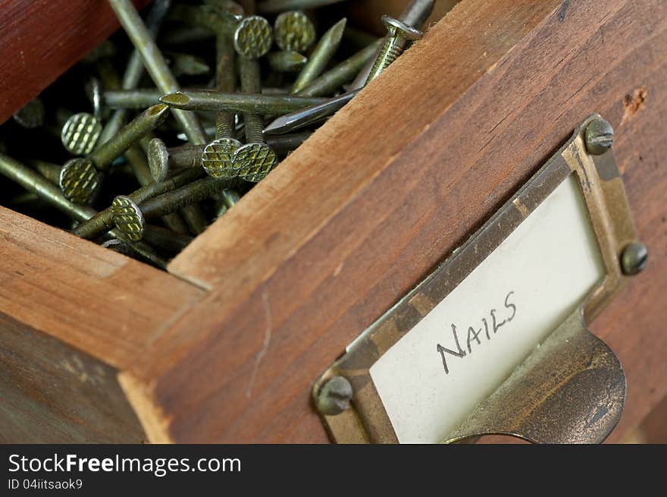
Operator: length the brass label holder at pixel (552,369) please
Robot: Approximately 2.9 inches.
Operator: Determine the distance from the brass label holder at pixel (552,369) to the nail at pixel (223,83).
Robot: Approximately 4.1 inches.
